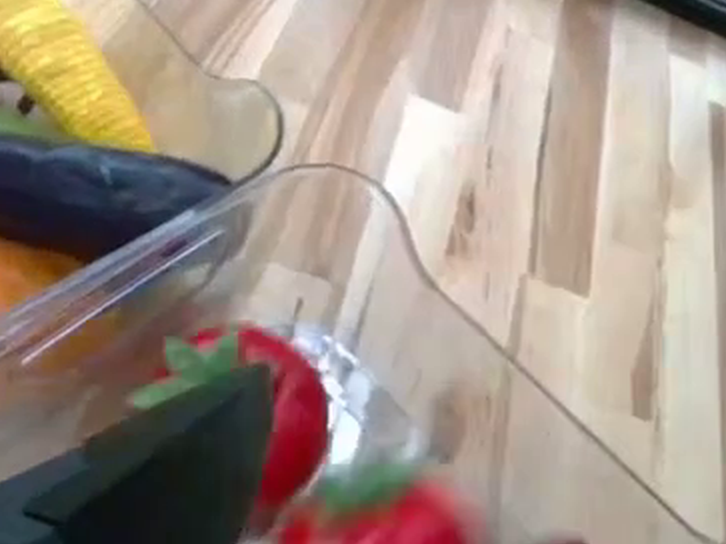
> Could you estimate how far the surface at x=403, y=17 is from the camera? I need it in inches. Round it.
~17 inches
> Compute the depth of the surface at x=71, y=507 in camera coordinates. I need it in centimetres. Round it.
~6 centimetres
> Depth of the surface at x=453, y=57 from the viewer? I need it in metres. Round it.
~0.43 metres
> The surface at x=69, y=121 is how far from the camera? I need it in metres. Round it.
~0.31 metres
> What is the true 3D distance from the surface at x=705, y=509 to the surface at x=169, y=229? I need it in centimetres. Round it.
~29 centimetres
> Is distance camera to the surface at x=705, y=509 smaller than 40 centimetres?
Yes
